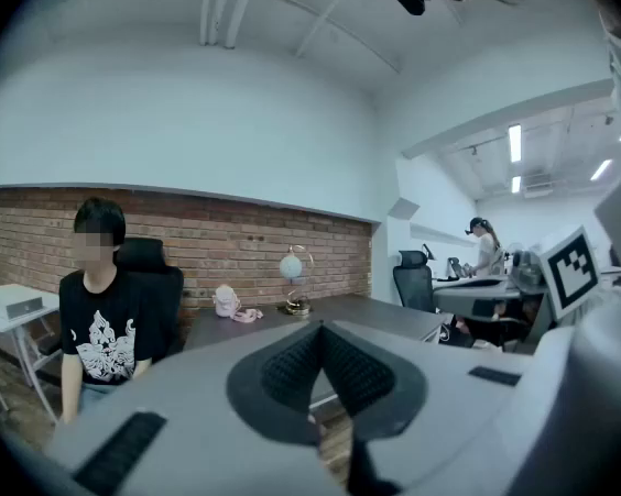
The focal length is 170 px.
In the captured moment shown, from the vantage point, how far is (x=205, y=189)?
78.6 centimetres

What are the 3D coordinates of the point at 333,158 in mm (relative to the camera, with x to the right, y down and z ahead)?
(173, -708, 1201)

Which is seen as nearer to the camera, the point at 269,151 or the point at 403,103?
the point at 269,151

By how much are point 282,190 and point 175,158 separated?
647mm

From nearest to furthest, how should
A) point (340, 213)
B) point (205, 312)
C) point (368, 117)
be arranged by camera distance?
point (205, 312) → point (340, 213) → point (368, 117)

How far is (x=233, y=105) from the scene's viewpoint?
0.83 meters

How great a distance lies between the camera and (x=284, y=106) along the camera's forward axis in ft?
3.29

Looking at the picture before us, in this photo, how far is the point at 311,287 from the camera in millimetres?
1233

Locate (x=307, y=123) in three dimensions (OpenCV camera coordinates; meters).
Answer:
(-0.034, -0.966, 1.097)

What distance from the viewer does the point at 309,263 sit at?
4.052ft

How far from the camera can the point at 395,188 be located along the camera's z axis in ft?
4.34

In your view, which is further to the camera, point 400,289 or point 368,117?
point 368,117

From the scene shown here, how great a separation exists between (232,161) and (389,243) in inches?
54.36

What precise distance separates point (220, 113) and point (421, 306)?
2.10 m

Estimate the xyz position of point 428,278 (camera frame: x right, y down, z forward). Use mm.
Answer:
(1129, 311, 1366)

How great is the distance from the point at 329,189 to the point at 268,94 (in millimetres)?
885

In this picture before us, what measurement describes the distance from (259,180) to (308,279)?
763 millimetres

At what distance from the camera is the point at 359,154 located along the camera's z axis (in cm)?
135.6

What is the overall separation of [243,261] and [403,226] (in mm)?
1508

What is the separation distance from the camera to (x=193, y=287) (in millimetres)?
860

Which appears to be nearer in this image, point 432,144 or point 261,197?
point 261,197

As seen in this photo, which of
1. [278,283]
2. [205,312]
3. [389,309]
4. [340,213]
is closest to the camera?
[205,312]

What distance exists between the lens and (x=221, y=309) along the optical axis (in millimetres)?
781
